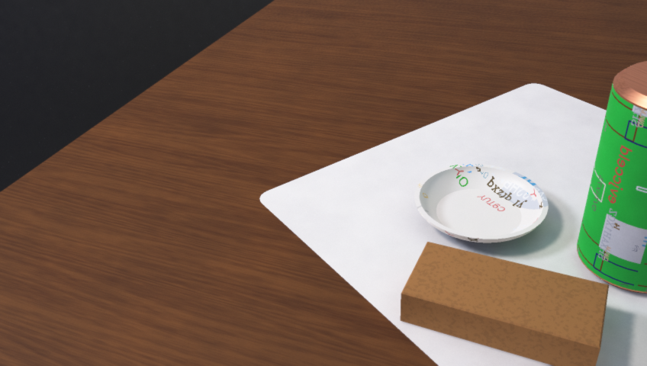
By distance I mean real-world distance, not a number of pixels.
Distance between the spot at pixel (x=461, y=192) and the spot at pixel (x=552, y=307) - 141mm
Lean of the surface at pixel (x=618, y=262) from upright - 0°
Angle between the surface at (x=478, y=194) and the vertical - 90°
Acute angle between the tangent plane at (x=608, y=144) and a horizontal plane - 90°
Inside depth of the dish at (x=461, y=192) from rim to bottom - 12mm
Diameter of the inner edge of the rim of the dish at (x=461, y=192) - 82mm
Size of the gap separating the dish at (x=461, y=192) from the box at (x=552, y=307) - 22mm
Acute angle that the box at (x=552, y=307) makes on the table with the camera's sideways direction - 25°
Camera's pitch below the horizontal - 34°
